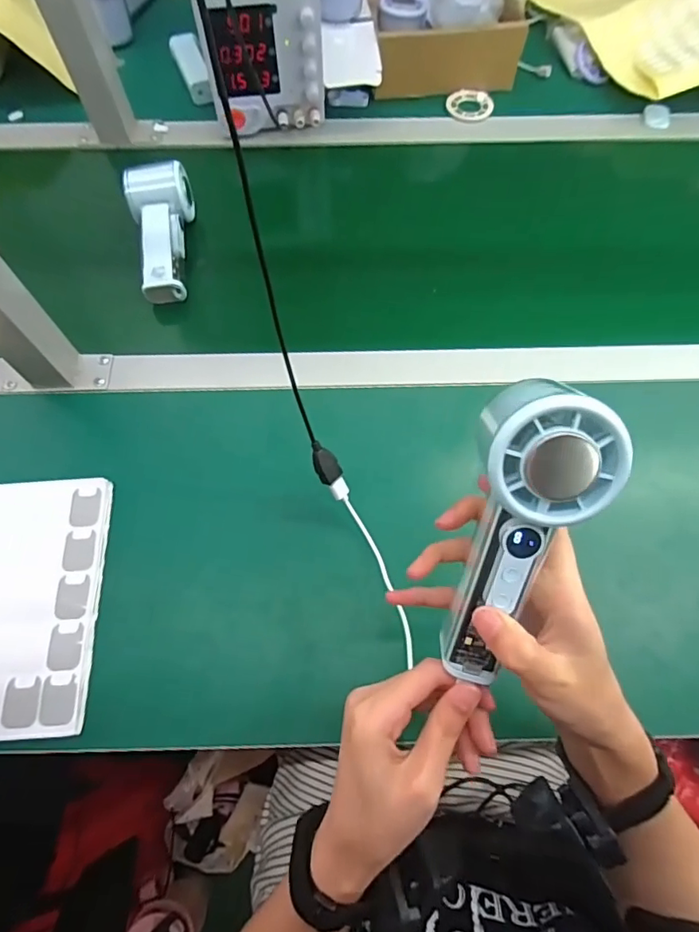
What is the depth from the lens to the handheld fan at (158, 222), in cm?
52.6
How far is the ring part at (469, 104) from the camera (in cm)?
64.4
